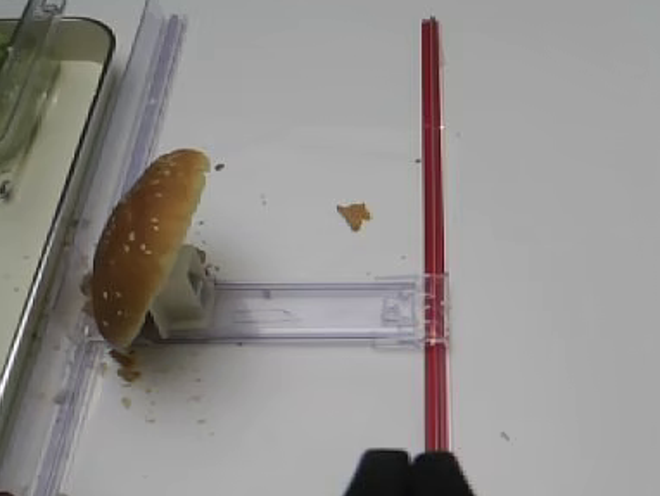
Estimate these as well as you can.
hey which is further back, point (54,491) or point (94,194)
Comparing how far point (54,491) and point (94,194) are from the camera, the farther is point (94,194).

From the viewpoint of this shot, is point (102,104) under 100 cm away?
yes

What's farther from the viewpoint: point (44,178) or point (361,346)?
Of point (44,178) and point (361,346), the one farther from the camera is point (44,178).

